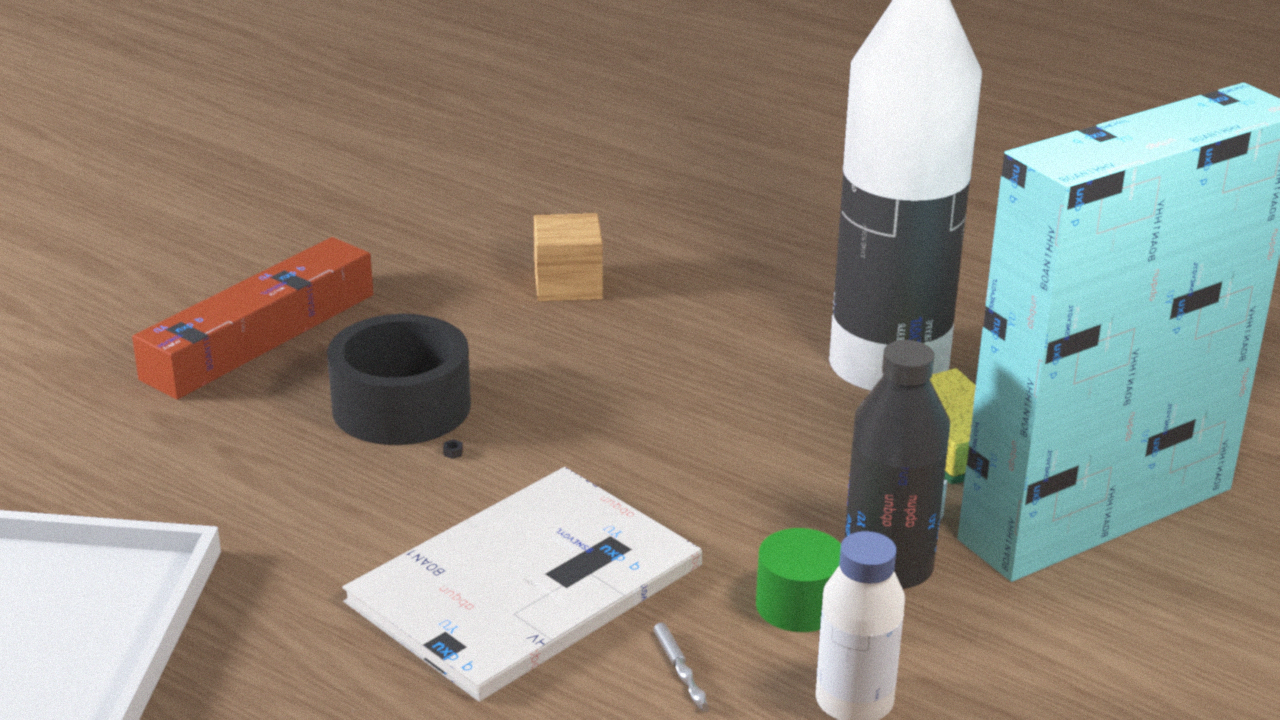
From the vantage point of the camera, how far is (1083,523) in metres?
1.217

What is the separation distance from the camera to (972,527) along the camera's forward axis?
1223 millimetres

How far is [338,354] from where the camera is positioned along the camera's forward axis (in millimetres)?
1335

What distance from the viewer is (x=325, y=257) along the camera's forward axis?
1475mm

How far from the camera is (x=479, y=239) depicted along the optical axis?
5.198 feet

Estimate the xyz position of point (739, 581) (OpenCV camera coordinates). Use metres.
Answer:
(0.062, 0.138, 1.202)

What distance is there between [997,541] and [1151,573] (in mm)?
101

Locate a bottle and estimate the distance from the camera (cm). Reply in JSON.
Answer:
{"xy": [901, 461], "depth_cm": 114.6}

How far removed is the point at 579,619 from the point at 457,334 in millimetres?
287

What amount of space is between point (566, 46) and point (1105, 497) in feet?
2.965

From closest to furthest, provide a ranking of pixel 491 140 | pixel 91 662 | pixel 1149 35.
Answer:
pixel 91 662
pixel 491 140
pixel 1149 35

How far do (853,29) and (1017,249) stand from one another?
918mm

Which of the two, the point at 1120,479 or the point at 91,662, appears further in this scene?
the point at 1120,479

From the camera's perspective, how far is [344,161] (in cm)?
170.7

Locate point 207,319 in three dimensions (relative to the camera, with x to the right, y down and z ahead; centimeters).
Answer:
(-31.2, -2.9, 139.3)

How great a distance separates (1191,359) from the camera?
119.9 centimetres

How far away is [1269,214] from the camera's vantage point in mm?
1174

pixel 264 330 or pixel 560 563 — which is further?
pixel 264 330
